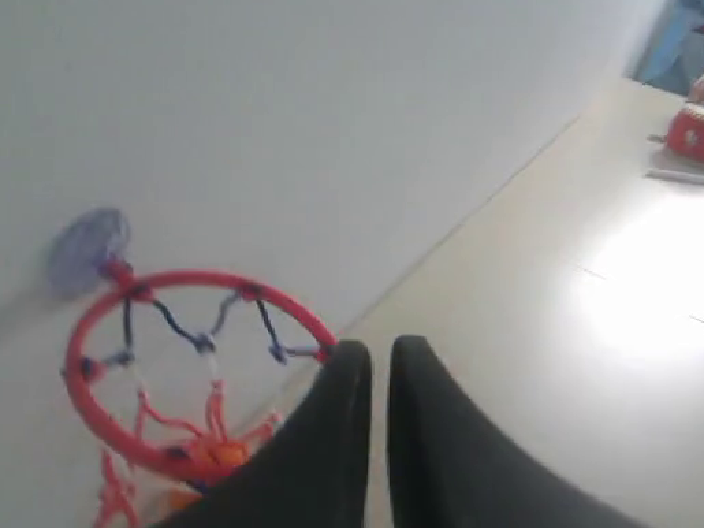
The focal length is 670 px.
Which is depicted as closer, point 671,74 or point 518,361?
point 518,361

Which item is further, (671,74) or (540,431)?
(671,74)

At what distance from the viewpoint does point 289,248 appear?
0.437 meters

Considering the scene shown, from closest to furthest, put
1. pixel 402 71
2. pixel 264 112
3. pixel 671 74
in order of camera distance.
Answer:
pixel 264 112 < pixel 402 71 < pixel 671 74

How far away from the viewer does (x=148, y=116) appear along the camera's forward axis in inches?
10.53

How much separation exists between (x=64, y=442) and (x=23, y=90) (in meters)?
0.176

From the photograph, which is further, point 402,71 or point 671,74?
point 671,74

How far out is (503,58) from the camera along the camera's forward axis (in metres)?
0.686

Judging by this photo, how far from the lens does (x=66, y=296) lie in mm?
277

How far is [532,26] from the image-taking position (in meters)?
0.729

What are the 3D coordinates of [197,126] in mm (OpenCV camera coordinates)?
(-67, -60, 296)

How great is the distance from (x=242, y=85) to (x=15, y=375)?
154mm

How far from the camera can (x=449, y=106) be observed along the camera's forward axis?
600 millimetres

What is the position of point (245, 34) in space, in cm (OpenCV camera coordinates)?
(-4.7, -10.1, 29.5)

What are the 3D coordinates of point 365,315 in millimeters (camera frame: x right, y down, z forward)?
(14, 51, 668)

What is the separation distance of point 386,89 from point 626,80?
1603 mm

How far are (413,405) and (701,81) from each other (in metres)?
1.766

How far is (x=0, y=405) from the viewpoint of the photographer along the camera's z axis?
0.275 m

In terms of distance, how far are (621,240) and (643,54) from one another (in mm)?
1453

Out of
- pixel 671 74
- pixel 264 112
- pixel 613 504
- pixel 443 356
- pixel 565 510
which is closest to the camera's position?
pixel 565 510

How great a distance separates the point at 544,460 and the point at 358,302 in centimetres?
21.1

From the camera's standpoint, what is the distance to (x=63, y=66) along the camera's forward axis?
8.78 inches

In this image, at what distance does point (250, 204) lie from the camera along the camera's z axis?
1.203 feet
